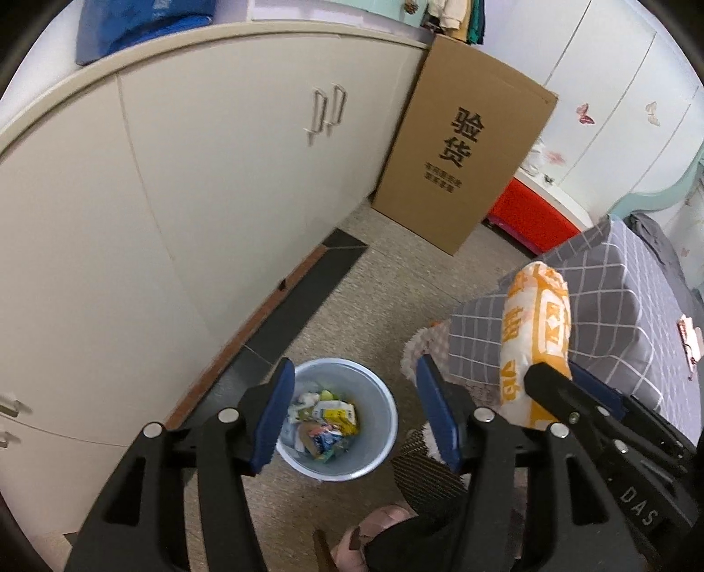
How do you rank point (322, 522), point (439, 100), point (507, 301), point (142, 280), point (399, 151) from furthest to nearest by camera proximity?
point (399, 151)
point (439, 100)
point (322, 522)
point (142, 280)
point (507, 301)

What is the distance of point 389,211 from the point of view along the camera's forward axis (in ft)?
3.855

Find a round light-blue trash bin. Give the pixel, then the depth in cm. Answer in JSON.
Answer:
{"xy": [378, 395], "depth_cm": 53.8}

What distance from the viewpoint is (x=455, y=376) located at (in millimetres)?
482

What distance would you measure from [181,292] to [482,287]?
1.118 meters

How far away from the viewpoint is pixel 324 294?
91.9 centimetres

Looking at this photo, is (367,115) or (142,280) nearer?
(142,280)

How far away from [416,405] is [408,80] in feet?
3.482

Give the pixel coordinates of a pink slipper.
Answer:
(375, 533)

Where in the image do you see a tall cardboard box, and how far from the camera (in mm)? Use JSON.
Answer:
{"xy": [461, 153], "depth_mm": 819}

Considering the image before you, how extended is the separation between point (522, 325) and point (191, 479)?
82.8 centimetres

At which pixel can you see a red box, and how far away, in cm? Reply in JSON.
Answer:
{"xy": [532, 220], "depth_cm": 114.5}

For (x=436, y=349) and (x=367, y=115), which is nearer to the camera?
(x=436, y=349)

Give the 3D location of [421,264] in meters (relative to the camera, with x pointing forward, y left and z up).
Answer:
(1.095, -0.279, 0.121)

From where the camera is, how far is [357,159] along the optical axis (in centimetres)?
77.8

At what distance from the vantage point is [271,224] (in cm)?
57.5

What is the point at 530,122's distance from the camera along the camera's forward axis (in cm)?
60.1

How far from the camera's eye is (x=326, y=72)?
1.224ft

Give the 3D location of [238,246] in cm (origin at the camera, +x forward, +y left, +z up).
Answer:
(50.8, 23.3, 9.5)

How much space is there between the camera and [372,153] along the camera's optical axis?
2.793ft

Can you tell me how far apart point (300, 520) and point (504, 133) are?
52.11 inches
